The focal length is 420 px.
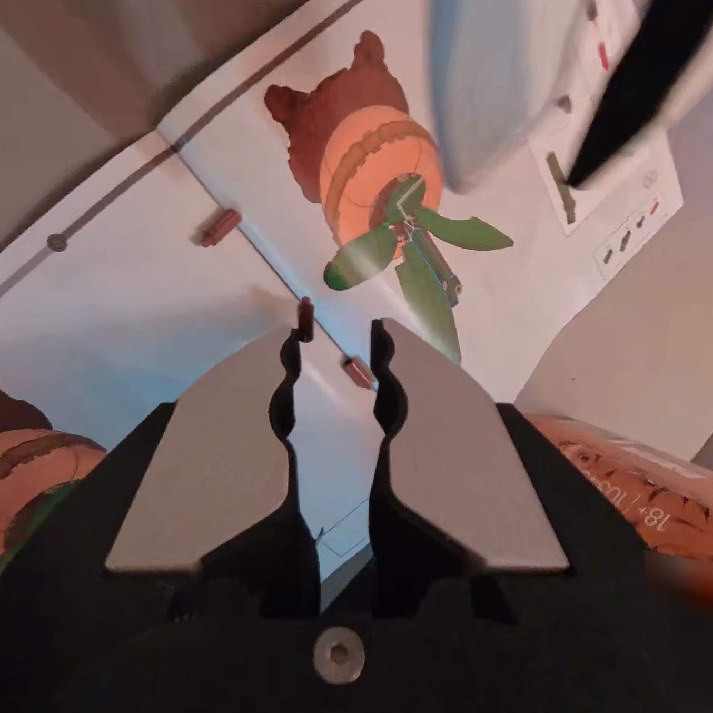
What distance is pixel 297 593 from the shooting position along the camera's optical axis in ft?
0.61

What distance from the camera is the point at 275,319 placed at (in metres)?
0.16

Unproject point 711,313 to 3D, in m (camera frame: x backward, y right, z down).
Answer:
(-0.281, 0.227, -0.028)

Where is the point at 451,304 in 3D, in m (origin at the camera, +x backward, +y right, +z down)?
(-0.184, 0.040, -0.023)

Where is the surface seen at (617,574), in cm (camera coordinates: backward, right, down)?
(-6.3, 3.8, 3.2)

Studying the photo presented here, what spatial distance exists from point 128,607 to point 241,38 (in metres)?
0.15

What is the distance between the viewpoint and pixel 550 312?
0.718 ft

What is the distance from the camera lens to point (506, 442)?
84 millimetres

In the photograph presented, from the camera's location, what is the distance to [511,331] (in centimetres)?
20.9

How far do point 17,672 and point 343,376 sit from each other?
13.5 centimetres

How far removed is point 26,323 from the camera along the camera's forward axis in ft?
0.41

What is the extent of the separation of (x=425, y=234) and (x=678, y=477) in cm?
13.6

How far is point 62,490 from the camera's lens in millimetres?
140

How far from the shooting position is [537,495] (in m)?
0.07

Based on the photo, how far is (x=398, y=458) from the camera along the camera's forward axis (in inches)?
3.14
